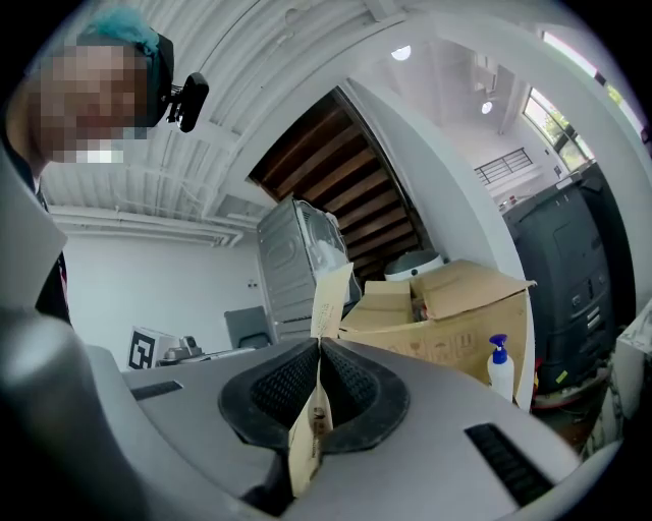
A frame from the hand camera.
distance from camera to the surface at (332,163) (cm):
146.2
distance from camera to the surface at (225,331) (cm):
183.0
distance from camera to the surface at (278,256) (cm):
104.9
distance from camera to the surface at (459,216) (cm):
55.9
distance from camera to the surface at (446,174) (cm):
48.5
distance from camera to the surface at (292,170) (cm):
157.7
